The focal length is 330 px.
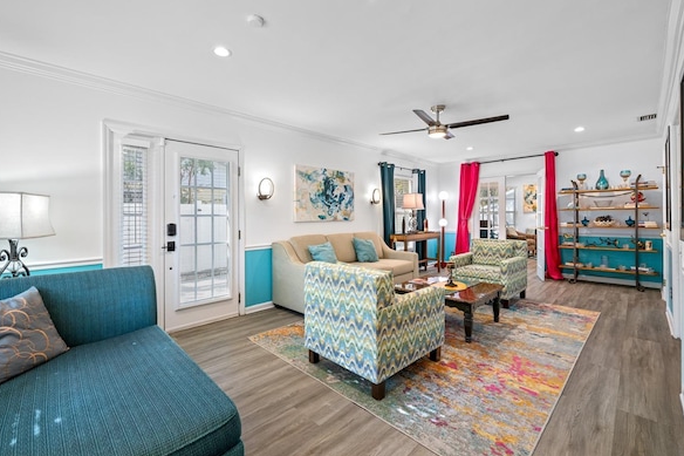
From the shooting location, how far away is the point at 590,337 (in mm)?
3348

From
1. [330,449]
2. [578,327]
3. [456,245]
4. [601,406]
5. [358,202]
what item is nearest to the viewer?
[330,449]

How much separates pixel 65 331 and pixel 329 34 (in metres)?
2.55

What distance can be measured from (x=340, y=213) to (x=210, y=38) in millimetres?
3386

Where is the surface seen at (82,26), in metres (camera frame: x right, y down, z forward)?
(-1.75, -1.36, 2.22)

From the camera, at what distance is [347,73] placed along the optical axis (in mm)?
2966

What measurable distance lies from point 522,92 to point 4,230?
14.8 ft

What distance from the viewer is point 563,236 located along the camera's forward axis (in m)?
6.17

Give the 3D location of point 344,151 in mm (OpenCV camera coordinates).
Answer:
(46, -1264, 5513)

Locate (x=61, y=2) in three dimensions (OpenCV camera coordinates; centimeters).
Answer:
(-170, -136, 198)

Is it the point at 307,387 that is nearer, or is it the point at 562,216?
the point at 307,387

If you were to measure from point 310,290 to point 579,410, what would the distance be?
6.38ft

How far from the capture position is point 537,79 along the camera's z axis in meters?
3.14

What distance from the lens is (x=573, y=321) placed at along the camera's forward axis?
149 inches

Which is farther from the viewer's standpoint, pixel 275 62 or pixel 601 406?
pixel 275 62

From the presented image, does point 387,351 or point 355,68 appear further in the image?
point 355,68

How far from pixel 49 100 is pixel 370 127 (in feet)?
11.4

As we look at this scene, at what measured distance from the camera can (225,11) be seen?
2.08 meters

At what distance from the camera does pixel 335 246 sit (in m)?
5.01

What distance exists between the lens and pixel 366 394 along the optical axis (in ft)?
7.62

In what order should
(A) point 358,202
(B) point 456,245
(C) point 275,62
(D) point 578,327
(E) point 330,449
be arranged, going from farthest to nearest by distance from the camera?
(B) point 456,245 → (A) point 358,202 → (D) point 578,327 → (C) point 275,62 → (E) point 330,449

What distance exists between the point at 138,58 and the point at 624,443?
415cm

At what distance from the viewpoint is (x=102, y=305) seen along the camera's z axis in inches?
83.0
